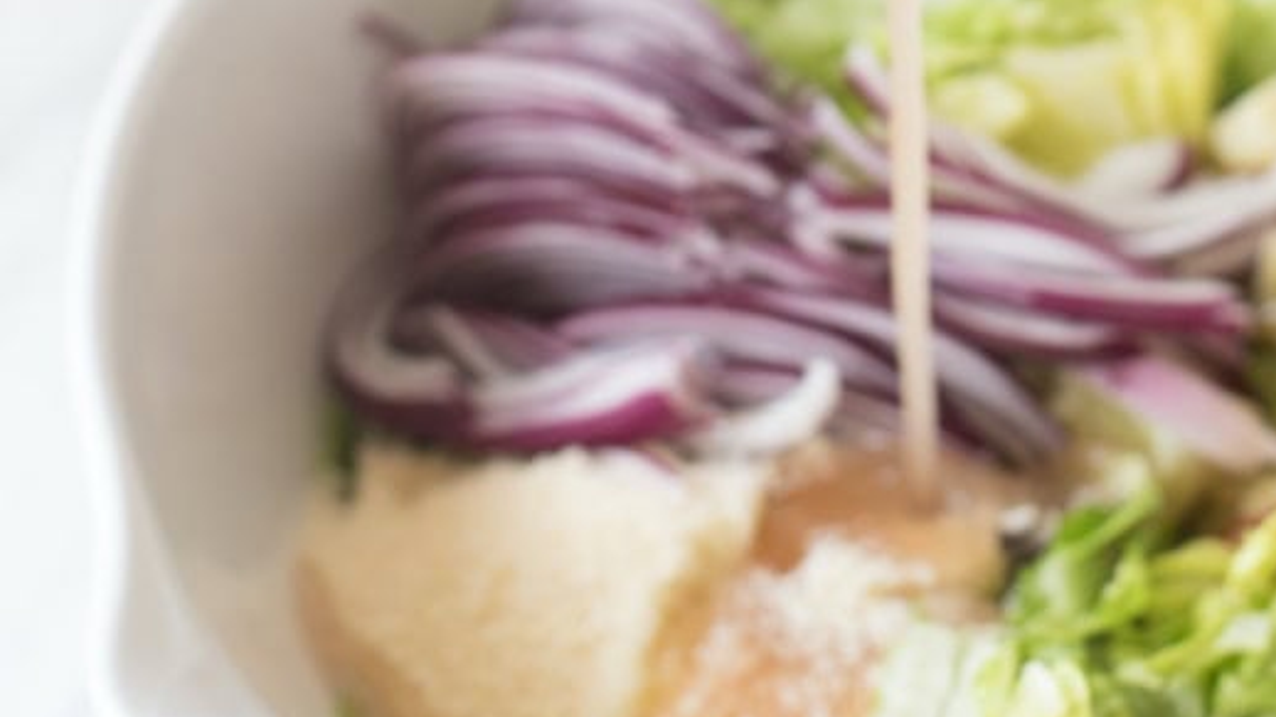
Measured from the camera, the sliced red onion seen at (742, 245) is 561 mm away.
